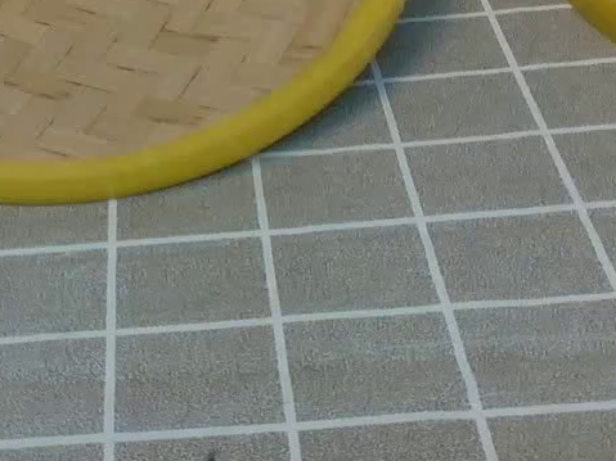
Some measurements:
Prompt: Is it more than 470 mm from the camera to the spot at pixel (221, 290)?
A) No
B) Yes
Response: A

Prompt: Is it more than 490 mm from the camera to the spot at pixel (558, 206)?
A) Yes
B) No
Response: B

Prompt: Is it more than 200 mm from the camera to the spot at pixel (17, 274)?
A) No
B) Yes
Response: B

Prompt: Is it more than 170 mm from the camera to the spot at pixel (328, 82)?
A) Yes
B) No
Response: A

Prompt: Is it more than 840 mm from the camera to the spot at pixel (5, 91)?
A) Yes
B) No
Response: B

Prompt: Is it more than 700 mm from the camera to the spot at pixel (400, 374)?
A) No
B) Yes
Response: A

